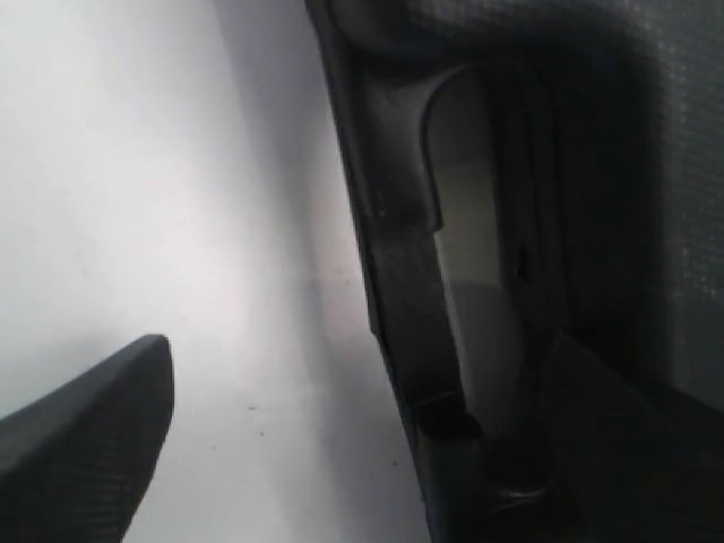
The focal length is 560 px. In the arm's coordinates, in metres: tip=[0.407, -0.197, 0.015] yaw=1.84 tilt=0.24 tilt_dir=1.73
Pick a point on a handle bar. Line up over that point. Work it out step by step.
Handle bar: pixel (396, 273)
Spot straight below the gripper: (335, 316)
Gap right in the image: about 0.006 m
Gap up in the image: about 0.027 m
Image right, in the arm's axes = (cos(yaw), sin(yaw)) = (cos(1.84), sin(1.84)) = (-0.266, 0.964)
Image up, in the arm's axes = (-sin(yaw), cos(yaw)) = (-0.964, -0.266)
Move = gap right * image right + gap up * image up = 0.006 * (-0.266, 0.964) + 0.027 * (-0.964, -0.266) = (-0.028, -0.001) m
Goal = tip + move = (0.407, -0.197) + (-0.028, -0.001) = (0.379, -0.198) m
Length of the move = sqrt((-0.028)^2 + (-0.001)^2) = 0.028 m
Lined up before the move (within 0.02 m)? 0.028 >= 0.02, so no
